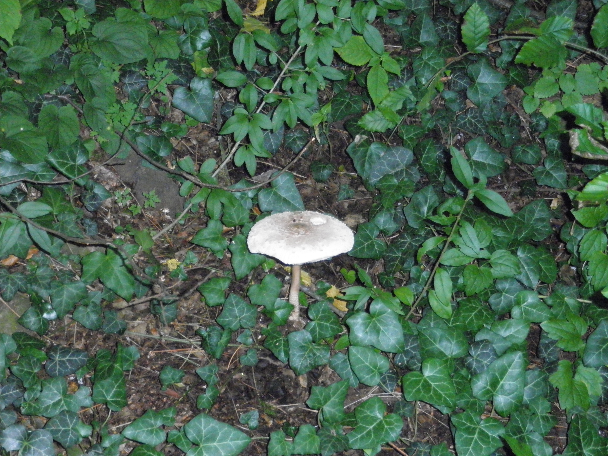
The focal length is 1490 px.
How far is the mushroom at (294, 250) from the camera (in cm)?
183.7
